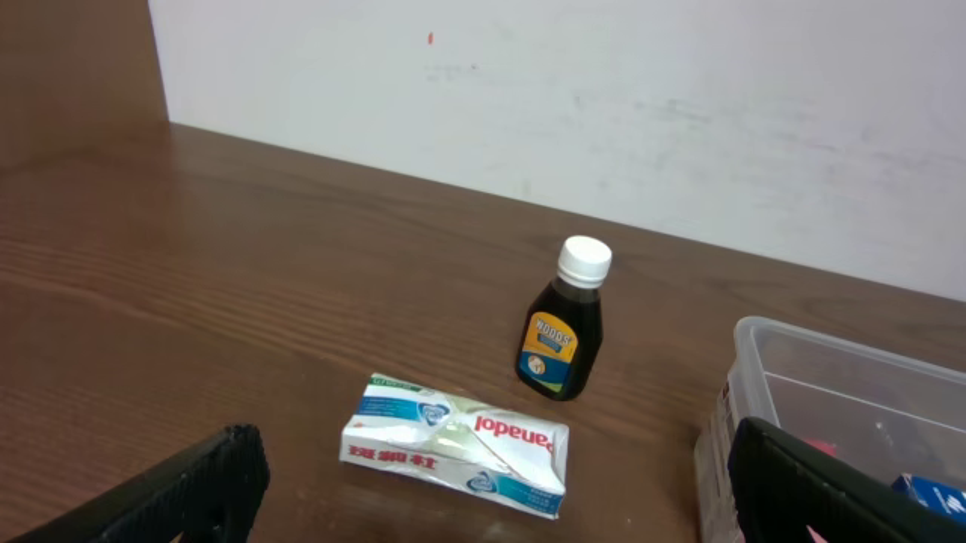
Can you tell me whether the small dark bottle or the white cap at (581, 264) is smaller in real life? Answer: the white cap
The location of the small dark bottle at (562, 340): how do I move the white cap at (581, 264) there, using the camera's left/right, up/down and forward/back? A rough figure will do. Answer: 1 centimeter to the left, then 5 centimeters down, then 3 centimeters forward
